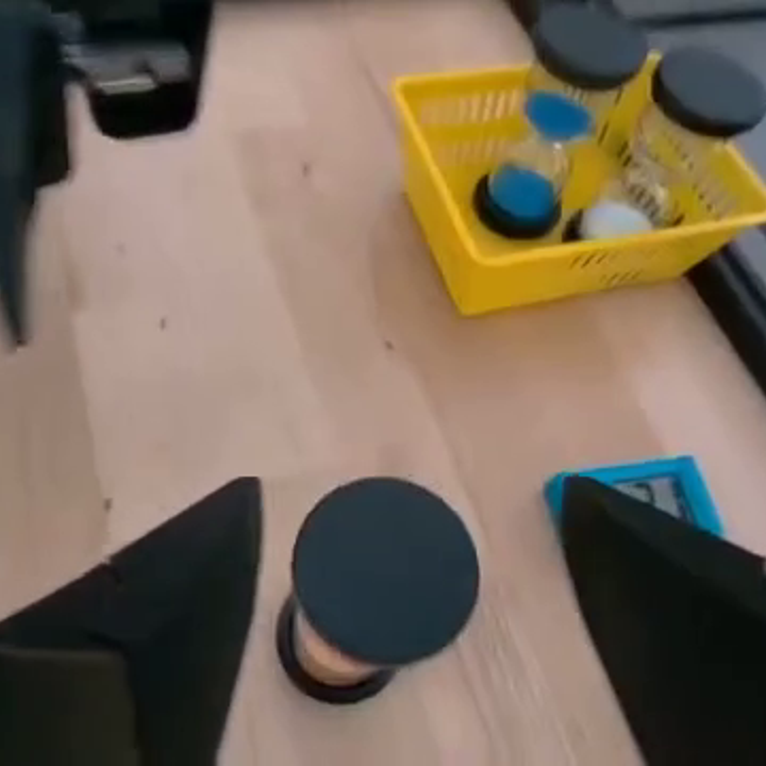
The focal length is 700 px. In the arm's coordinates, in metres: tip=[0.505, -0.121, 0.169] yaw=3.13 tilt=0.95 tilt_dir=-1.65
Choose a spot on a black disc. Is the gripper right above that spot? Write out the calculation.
Black disc: pixel (386, 554)
Spot straight below the gripper: (367, 611)
Gap right in the picture: about 0.005 m
Gap up in the picture: about 0.013 m
Picture right, in the arm's axes = (cos(yaw), sin(yaw)) = (cos(3.13), sin(3.13)) = (-1.000, 0.012)
Picture up, in the arm's axes = (-sin(yaw), cos(yaw)) = (-0.012, -1.000)
Move = gap right * picture right + gap up * picture up = 0.005 * (-1.000, 0.012) + 0.013 * (-0.012, -1.000) = (-0.005, -0.013) m
Target = tip + move = (0.505, -0.121) + (-0.005, -0.013) = (0.500, -0.134) m
Length of the move = sqrt((-0.005)^2 + (-0.013)^2) = 0.014 m
Lined up (within 0.02 m)? 0.014 < 0.02, so yes
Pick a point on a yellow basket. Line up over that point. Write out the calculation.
Yellow basket: pixel (460, 115)
Spot straight below the gripper: (367, 611)
Gap right in the picture: about 0.054 m
Gap up in the picture: about 0.248 m
Picture right, in the arm's axes = (cos(yaw), sin(yaw)) = (cos(3.13), sin(3.13)) = (-1.000, 0.012)
Picture up, in the arm's axes = (-sin(yaw), cos(yaw)) = (-0.012, -1.000)
Move = gap right * picture right + gap up * picture up = 0.054 * (-1.000, 0.012) + 0.248 * (-0.012, -1.000) = (-0.057, -0.247) m
Target = tip + move = (0.505, -0.121) + (-0.057, -0.247) = (0.448, -0.368) m
Length of the move = sqrt((-0.057)^2 + (-0.247)^2) = 0.253 m
Lined up to begin with (within 0.02 m)? 0.253 >= 0.02, so no
